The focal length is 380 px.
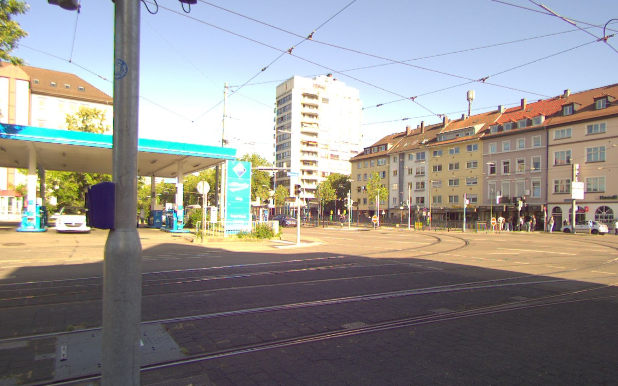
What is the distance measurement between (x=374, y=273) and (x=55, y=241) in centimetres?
1371

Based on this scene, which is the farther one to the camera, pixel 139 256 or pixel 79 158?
pixel 79 158

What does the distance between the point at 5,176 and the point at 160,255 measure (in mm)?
47861

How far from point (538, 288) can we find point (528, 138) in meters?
59.4

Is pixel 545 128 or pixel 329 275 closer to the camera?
pixel 329 275

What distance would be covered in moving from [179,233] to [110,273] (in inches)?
540

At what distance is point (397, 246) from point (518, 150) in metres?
52.9

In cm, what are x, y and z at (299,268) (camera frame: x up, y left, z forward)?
(-175, 24, 915)

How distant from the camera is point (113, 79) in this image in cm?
163

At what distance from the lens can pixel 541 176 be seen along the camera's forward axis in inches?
2253

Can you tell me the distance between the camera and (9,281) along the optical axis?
6765mm

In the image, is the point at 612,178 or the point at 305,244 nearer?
the point at 305,244

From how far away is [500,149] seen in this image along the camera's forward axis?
205 feet

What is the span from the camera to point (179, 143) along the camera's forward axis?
22.3 meters

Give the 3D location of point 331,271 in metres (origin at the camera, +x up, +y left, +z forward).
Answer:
(-1.73, -0.50, 8.72)

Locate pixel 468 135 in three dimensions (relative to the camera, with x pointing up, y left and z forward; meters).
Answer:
(9.27, -26.68, 66.44)

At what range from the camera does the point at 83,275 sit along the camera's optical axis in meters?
7.58

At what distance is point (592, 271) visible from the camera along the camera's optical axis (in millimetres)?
9856

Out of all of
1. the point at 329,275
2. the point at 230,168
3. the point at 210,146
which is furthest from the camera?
the point at 210,146

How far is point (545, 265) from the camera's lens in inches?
422

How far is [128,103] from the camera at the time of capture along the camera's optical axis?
5.67 feet

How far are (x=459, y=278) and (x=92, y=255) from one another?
11239 mm

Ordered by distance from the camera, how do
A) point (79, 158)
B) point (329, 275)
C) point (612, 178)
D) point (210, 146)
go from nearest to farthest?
point (329, 275) → point (210, 146) → point (79, 158) → point (612, 178)
